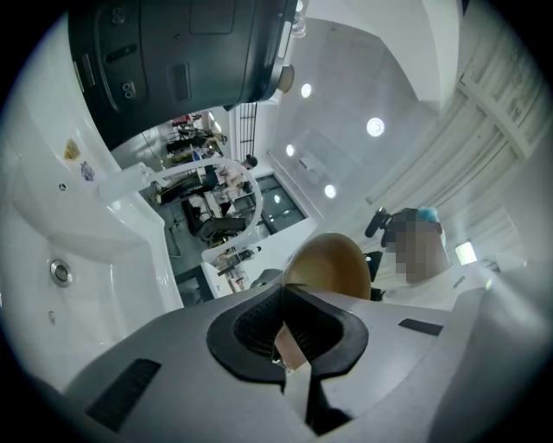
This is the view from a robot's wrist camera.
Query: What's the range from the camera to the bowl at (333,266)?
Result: 0.14 m
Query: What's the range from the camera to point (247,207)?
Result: 5.81 m
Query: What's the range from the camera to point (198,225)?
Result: 1.26 m
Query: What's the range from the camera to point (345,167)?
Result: 3.79 m
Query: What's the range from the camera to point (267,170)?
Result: 6.73 m
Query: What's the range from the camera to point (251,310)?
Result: 0.07 m
